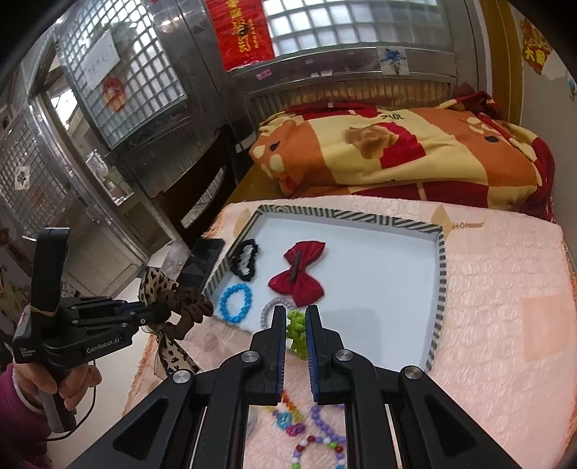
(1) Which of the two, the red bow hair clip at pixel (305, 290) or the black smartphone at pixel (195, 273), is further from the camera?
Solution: the black smartphone
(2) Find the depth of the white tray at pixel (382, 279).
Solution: around 293 mm
